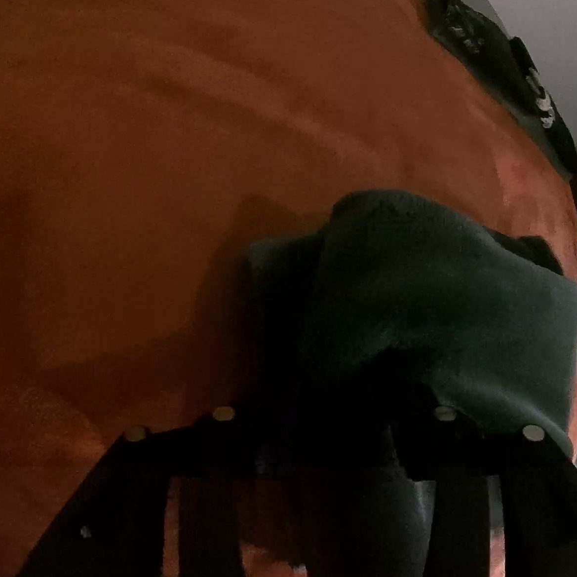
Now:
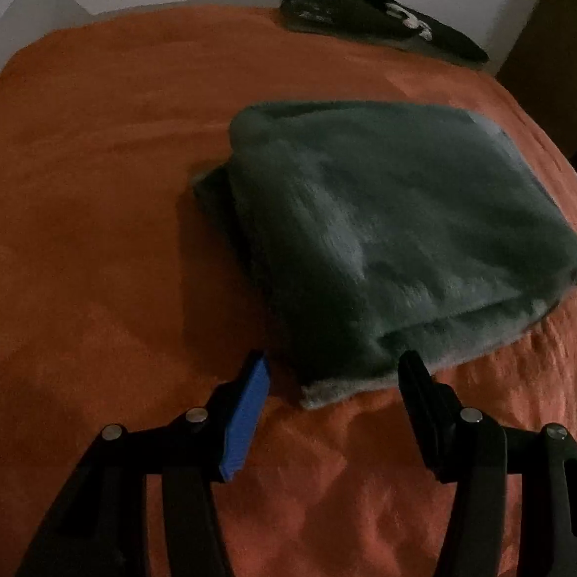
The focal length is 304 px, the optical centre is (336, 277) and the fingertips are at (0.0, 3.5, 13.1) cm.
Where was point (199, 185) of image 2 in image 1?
[259, 261]
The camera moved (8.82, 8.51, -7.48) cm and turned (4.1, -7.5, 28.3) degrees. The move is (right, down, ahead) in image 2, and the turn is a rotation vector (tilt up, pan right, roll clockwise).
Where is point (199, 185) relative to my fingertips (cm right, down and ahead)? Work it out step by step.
In image 1: (259, 261)
Lens distortion: too large to triangulate
Depth ≈ 21.4 cm
Right of the camera ≈ -10.7 cm
Down from the camera ≈ -7.3 cm
Offset = (right, down, depth) − fingertips = (-10.7, -7.3, 21.4) − (0.0, 3.5, 13.1) = (-10.7, -10.8, 8.3) cm
Between the fingers? no
